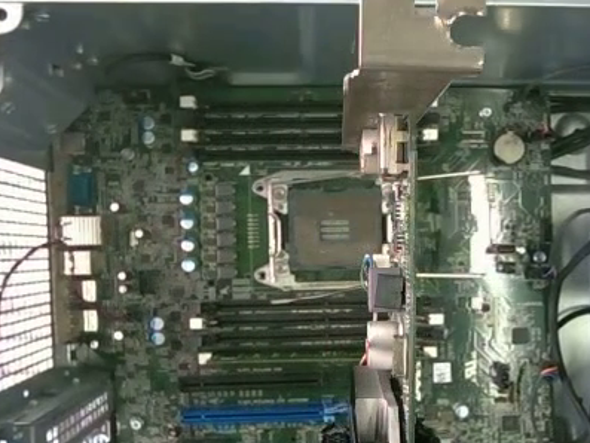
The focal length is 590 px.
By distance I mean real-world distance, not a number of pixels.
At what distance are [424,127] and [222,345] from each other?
18.7cm

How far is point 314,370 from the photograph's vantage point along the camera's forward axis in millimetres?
369

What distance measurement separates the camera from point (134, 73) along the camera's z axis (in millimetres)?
351

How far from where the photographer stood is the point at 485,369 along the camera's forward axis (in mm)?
367

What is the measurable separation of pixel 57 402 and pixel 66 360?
0.046m

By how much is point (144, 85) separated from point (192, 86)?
1.12 inches

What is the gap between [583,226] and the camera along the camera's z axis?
14.81 inches

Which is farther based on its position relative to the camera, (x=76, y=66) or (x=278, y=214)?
(x=278, y=214)

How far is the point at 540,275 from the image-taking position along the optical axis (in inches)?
14.35

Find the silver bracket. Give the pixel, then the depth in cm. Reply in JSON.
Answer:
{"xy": [402, 51], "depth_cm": 12.0}

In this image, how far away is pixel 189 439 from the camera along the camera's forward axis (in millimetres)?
368

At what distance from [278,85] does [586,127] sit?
208 millimetres

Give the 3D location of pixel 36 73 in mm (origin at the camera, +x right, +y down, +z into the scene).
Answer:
(-114, -65, 279)

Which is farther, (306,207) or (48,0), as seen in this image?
(306,207)

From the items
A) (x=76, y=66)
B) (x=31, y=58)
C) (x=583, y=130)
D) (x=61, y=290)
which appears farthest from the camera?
(x=583, y=130)

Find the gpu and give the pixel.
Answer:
(393, 357)

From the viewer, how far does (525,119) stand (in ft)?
1.227

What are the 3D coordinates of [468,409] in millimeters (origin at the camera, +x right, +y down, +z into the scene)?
(113, 122, 363)

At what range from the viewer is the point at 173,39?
29.6cm

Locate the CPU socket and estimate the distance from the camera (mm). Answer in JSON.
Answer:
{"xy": [326, 228], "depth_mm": 373}
